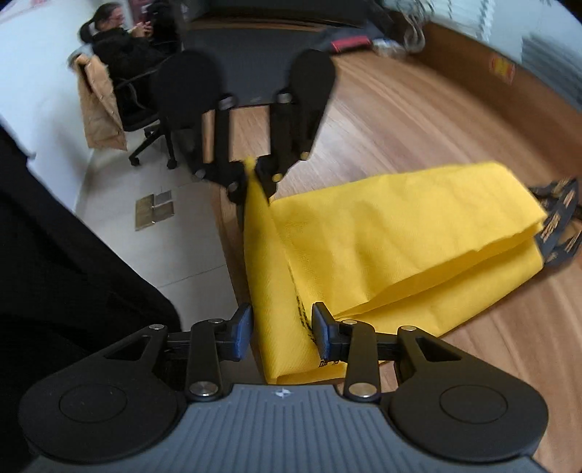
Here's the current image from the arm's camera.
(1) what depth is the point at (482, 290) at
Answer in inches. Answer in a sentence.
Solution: From where the picture was taken, the point at (482, 290) is about 8.2 in away.
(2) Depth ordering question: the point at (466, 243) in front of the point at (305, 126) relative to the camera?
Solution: No.
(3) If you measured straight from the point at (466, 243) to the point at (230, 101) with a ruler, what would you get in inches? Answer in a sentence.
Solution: The estimated distance from the point at (230, 101) to the point at (466, 243) is 8.9 in.
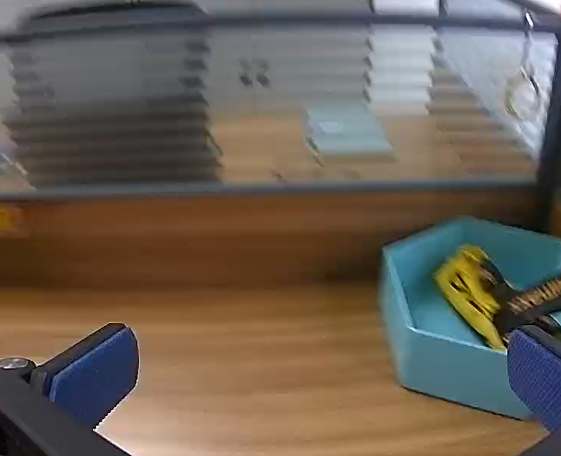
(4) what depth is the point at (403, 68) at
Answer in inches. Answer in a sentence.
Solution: From where the picture was taken, the point at (403, 68) is about 26.6 in away.
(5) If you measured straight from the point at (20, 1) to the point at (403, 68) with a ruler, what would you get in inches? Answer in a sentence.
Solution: The estimated distance from the point at (403, 68) to the point at (20, 1) is 84.0 in.
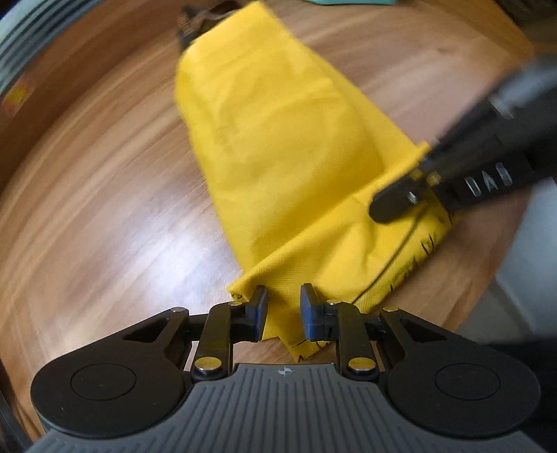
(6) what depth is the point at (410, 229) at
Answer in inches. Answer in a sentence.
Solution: From where the picture was taken, the point at (410, 229) is about 7.2 in away.
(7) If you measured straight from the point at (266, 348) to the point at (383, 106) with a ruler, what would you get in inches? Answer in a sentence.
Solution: The estimated distance from the point at (383, 106) to the point at (266, 348) is 11.5 in.
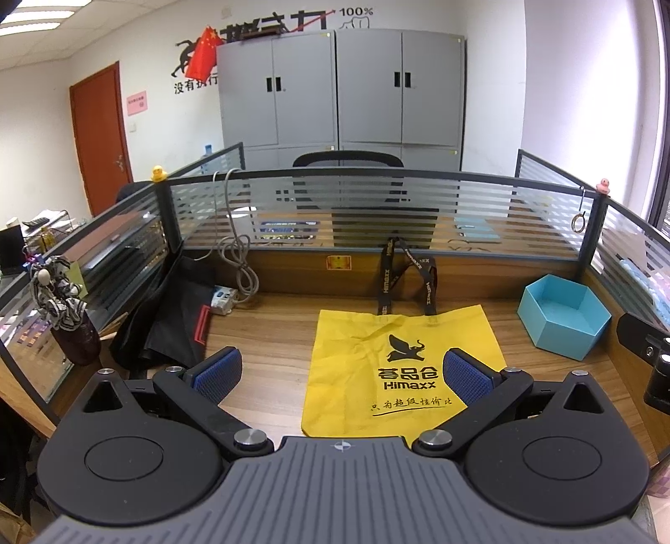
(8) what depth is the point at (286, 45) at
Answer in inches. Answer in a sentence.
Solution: From where the picture was taken, the point at (286, 45) is about 74.1 in away.
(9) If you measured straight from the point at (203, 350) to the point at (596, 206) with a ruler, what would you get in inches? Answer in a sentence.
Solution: The estimated distance from the point at (596, 206) to the point at (203, 350) is 43.7 in.
